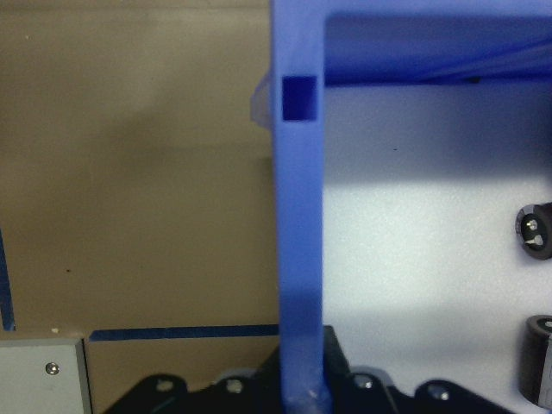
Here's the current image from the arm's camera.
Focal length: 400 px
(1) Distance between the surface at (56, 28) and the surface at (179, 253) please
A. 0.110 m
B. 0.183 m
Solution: B.
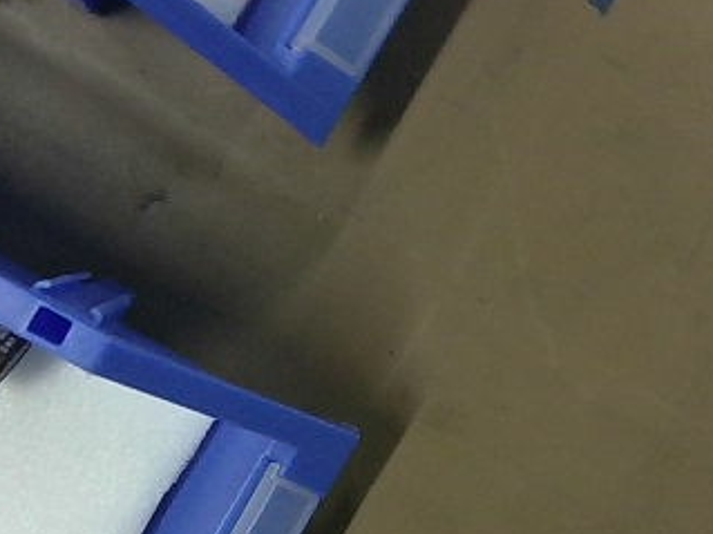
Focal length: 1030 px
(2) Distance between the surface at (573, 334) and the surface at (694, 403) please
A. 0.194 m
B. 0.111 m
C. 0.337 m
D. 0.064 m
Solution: D.
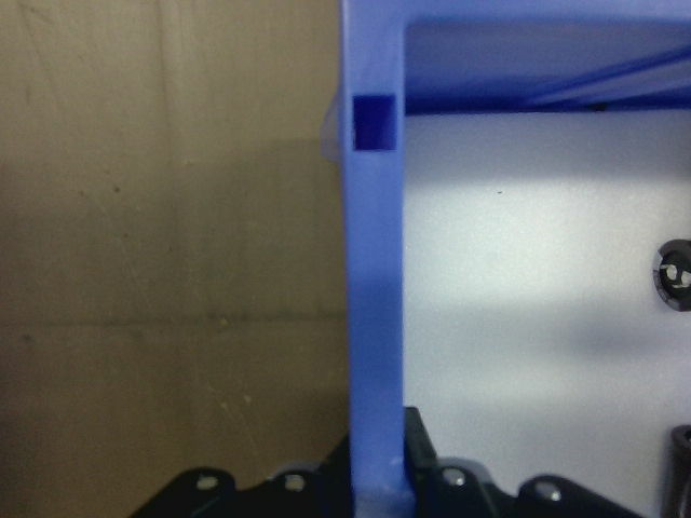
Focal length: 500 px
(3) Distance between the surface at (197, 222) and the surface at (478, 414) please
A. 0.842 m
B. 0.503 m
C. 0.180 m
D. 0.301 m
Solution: C.
